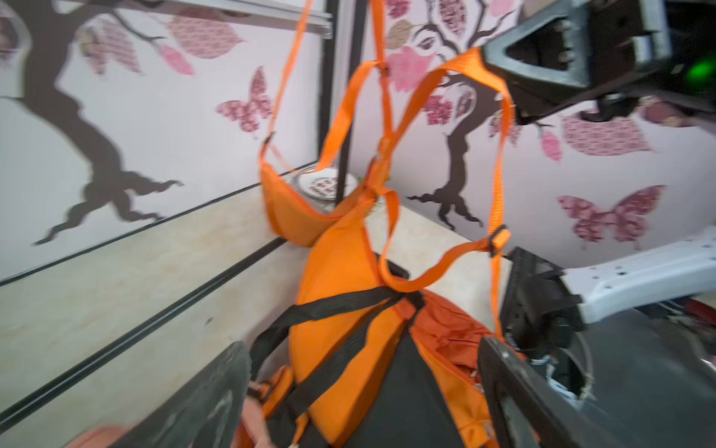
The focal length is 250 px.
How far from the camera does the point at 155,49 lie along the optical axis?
493 millimetres

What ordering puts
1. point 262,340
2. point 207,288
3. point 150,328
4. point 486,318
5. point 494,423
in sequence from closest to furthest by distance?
point 494,423
point 262,340
point 150,328
point 207,288
point 486,318

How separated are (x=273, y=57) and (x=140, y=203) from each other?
1.608 ft

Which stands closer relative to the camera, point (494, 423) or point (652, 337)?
point (494, 423)

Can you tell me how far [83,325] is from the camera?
0.379m

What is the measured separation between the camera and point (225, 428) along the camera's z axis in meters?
0.081

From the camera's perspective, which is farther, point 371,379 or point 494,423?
point 371,379

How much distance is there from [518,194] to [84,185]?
0.978 meters

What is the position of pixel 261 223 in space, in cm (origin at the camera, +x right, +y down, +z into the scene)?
(-24.6, 1.9, 62.4)

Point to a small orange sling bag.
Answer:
(295, 211)

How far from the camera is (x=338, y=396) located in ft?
0.964

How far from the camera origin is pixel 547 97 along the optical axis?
0.185 metres

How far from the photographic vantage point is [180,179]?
2.042ft

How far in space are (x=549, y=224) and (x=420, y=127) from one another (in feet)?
1.400

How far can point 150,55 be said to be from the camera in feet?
1.606

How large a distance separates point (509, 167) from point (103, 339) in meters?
0.876

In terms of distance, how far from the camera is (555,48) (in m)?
0.177

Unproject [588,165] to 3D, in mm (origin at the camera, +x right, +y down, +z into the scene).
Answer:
(520, -105, 570)
